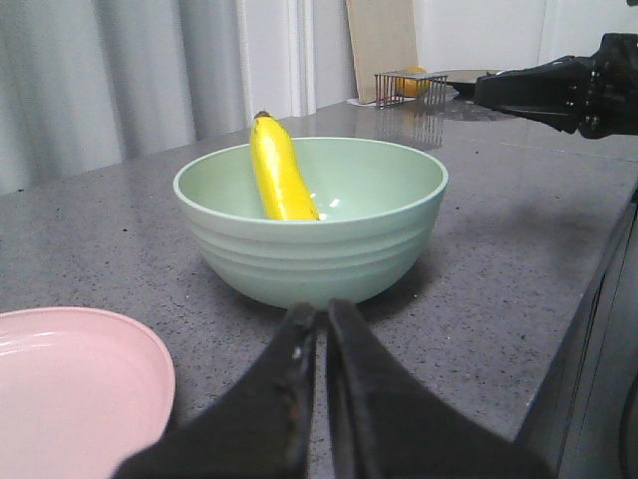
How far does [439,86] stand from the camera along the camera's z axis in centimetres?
108.4

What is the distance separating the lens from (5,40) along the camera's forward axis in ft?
1.954

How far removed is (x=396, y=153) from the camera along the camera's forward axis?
42.0cm

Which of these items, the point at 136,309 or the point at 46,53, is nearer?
the point at 136,309

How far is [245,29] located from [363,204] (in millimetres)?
548

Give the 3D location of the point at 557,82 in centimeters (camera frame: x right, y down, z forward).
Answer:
(17.0, -9.8, 35.4)

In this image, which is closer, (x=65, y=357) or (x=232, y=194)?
(x=65, y=357)

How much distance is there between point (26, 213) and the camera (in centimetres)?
52.8

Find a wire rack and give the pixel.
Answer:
(411, 85)

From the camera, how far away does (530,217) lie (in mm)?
520

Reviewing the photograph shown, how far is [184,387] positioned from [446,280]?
0.703 feet

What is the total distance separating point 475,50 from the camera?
1233mm

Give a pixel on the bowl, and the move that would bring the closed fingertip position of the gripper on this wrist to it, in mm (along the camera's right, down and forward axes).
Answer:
[314,235], offset (-2, -24, 161)

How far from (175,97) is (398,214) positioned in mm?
612

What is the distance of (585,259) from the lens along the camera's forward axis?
16.79 inches

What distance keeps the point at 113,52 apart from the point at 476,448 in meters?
0.765

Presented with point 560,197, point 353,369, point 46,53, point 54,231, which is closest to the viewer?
point 353,369

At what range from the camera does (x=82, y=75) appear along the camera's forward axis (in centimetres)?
68.3

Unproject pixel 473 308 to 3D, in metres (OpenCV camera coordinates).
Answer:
(0.112, 0.065, 0.359)
